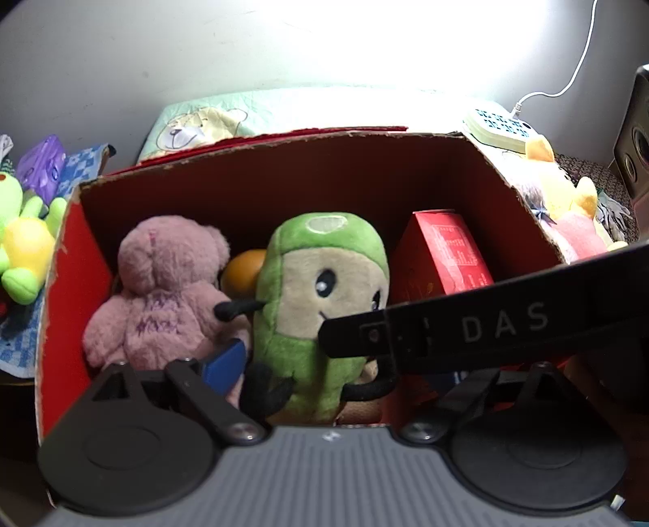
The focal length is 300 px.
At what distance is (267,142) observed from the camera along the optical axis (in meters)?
0.169

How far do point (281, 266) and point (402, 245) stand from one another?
115 mm

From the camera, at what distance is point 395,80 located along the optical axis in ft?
1.716

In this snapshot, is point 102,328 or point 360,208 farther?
point 360,208

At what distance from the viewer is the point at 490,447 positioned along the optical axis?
5.1cm

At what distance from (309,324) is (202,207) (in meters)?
0.111

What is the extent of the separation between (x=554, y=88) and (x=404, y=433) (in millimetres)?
955

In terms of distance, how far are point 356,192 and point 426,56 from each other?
19.11 inches

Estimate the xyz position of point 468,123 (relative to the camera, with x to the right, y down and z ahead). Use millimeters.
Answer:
(247, -270, 470)

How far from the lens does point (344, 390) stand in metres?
0.145

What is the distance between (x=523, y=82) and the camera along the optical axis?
1.791 feet

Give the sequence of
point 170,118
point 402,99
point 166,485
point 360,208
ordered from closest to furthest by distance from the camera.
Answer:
1. point 166,485
2. point 360,208
3. point 170,118
4. point 402,99

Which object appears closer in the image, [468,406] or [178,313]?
[468,406]

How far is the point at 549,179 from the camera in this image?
0.742 ft

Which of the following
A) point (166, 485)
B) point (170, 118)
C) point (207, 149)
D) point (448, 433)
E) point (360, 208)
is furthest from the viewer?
point (170, 118)

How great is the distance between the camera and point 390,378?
0.484ft

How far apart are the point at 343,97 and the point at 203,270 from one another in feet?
1.493

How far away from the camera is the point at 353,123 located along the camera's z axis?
1.404 ft

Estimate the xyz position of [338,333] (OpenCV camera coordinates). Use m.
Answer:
(0.002, 0.027, 0.124)

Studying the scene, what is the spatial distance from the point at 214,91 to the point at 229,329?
501mm

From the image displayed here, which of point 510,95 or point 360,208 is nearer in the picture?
point 360,208

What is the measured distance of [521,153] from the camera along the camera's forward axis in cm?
46.1

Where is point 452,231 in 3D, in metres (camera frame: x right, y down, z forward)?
(0.086, -0.027, 0.207)
